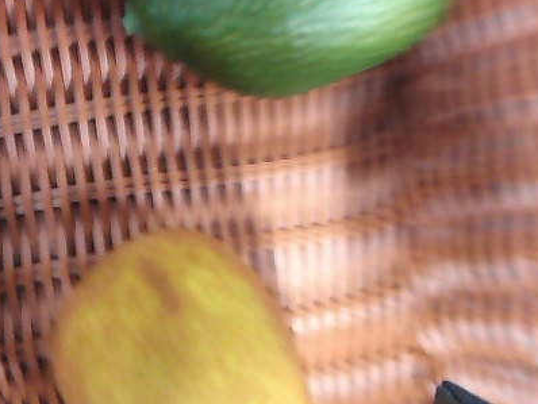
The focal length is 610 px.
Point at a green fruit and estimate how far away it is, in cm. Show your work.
Location: (271, 11)
Edges: (126, 12), (444, 12)
Apparent size = 444 - 126 = 318 px
Physical size ~ 7.6 cm
Distance from the camera = focal length * physical size / apparent size = 610 * 7.6 / 318 = 14.6 cm
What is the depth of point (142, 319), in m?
0.14
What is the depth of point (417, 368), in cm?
19.1
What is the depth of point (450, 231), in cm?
17.5
